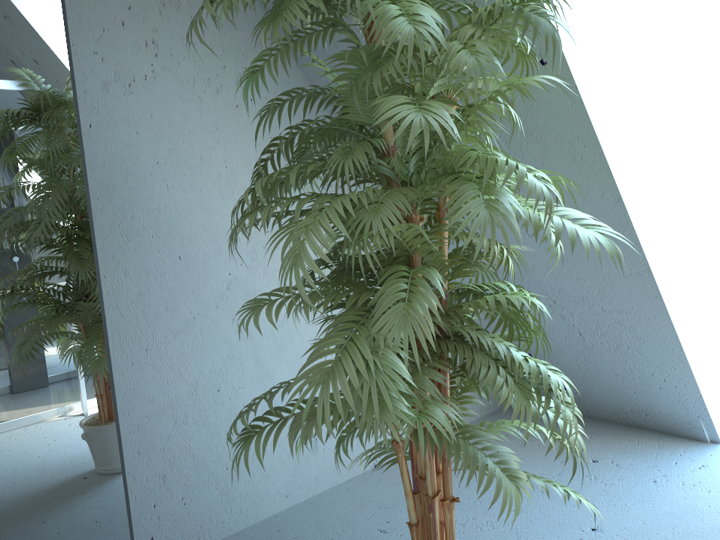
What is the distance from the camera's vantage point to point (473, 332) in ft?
5.13

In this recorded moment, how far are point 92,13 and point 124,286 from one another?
890mm

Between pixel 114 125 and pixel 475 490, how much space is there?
197 cm

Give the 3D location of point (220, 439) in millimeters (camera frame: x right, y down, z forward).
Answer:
(-524, 638, 2518)

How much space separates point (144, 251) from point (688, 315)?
2130 mm

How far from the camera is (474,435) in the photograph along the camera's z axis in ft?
5.15

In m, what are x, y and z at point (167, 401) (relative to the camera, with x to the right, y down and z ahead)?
(-0.68, 0.46, 2.37)

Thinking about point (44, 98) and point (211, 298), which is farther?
point (211, 298)

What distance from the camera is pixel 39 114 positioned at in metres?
2.07

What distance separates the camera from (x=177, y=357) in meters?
2.39

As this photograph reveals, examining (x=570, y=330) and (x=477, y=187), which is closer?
(x=477, y=187)

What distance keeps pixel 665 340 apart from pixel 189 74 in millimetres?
2115

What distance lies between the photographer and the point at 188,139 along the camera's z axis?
2.40m

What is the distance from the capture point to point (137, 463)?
2.30 meters

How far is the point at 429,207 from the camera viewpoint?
185 cm

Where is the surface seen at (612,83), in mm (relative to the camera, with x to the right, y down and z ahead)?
(840, -623, 2212)

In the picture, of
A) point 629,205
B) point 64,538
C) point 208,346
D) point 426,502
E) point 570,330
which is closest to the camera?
point 426,502

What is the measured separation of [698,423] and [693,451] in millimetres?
127

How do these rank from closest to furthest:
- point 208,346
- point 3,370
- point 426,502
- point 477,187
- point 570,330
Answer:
point 477,187, point 426,502, point 3,370, point 208,346, point 570,330

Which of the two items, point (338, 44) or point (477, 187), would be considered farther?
point (338, 44)

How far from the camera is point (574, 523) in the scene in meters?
2.41

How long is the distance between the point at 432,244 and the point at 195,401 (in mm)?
1353

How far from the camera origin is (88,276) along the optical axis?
7.17 ft
